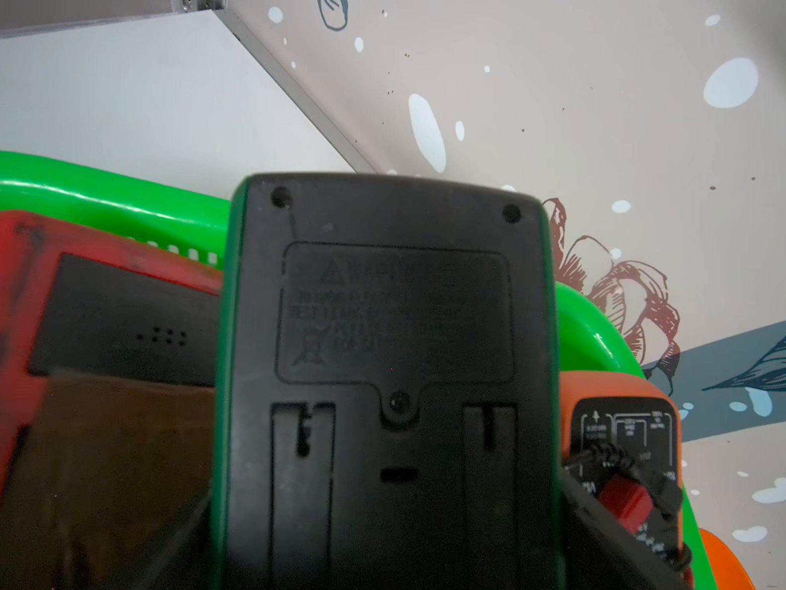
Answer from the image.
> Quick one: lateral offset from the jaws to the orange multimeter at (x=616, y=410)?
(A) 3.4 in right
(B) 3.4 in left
(A) 3.4 in right
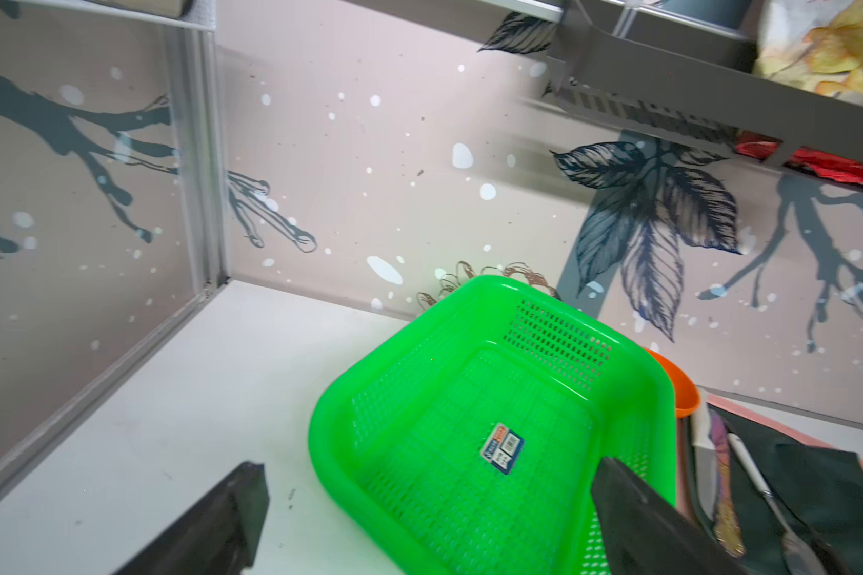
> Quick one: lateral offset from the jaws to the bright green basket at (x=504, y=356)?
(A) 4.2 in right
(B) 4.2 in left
(A) 4.2 in right
